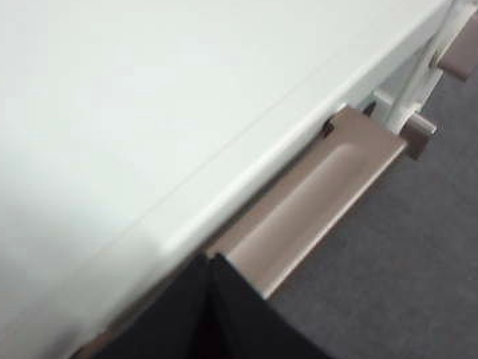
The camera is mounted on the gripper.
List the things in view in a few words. White panel, brownish-grey strip, small brackets, dark gripper, grey surface
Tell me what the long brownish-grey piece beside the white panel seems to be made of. It looks like smooth metal or plastic, though the photo doesn't make clear which.
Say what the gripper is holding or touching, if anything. The dark gripper at the bottom edge seems to be near or touching a brownish-grey strip, but it's too blurry to be certain.
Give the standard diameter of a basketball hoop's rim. A standard basketball rim is 18 inches (about 46 cm) in diameter.
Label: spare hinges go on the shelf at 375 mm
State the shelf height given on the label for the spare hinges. The label gives a shelf height of 375 mm.
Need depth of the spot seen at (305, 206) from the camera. Approximately 197 mm.
